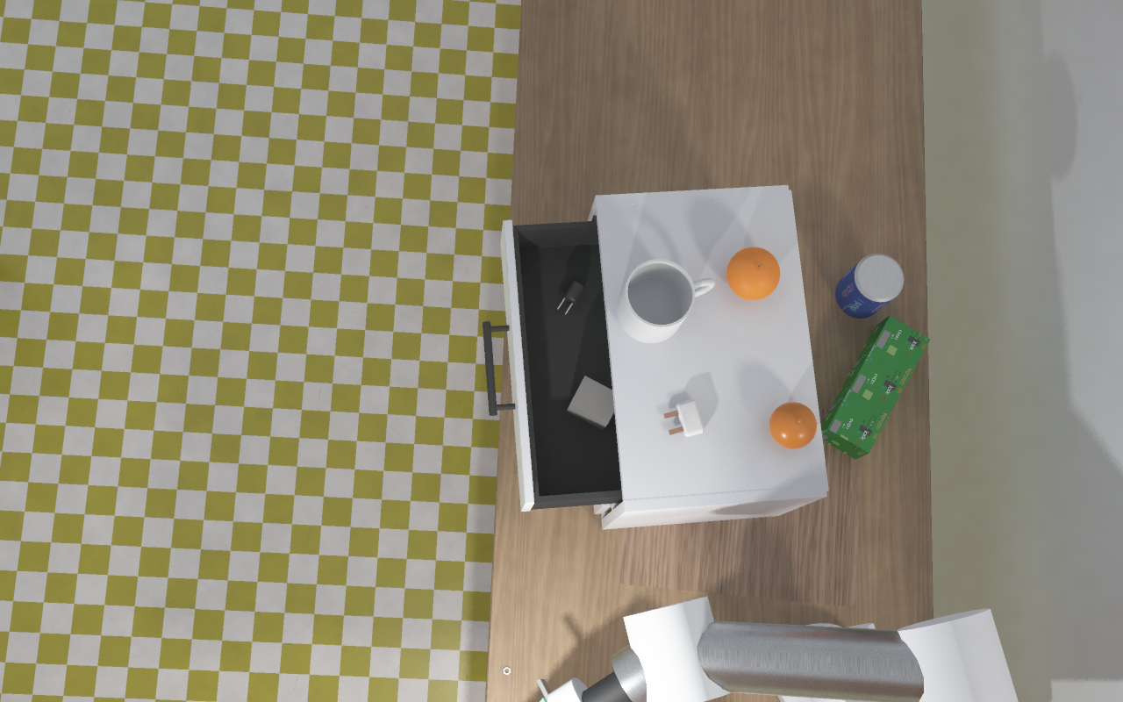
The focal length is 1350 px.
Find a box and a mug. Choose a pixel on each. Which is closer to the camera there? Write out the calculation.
Box: pixel (873, 387), depth ~ 197.3 cm
Mug: pixel (658, 300), depth ~ 176.6 cm
Depths: 176.6 < 197.3
Answer: mug
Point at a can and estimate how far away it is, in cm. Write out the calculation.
Pixel: (869, 286)
Opposite edges: (842, 311), (896, 261)
Apparent size = sqrt((896 - 842)**2 + (311 - 261)**2) = 74 px
Actual size ~ 11.5 cm
Depth = focal length * actual size / apparent size = 1350 * 11.5 / 74 = 209.8 cm
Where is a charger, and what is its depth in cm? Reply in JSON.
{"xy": [687, 419], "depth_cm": 172.5}
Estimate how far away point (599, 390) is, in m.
1.797
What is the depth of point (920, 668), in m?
1.515
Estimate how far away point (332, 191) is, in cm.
272.1
